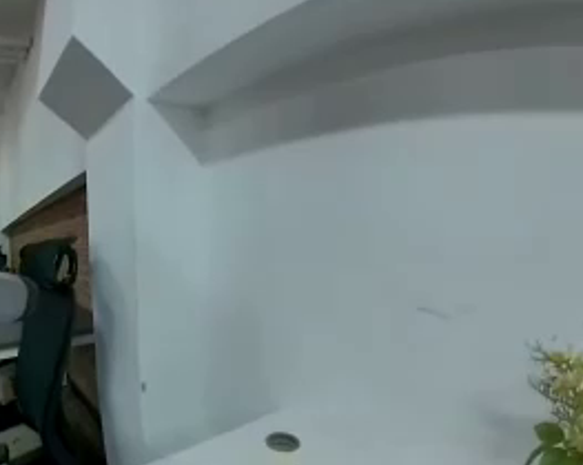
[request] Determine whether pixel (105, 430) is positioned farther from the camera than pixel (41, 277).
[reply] Yes
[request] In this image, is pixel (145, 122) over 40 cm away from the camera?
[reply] Yes
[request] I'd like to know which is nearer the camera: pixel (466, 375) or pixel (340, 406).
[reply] Pixel (466, 375)
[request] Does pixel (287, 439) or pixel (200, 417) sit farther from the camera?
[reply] Pixel (200, 417)
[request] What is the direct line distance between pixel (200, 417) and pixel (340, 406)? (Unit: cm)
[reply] Approximately 51.2 cm
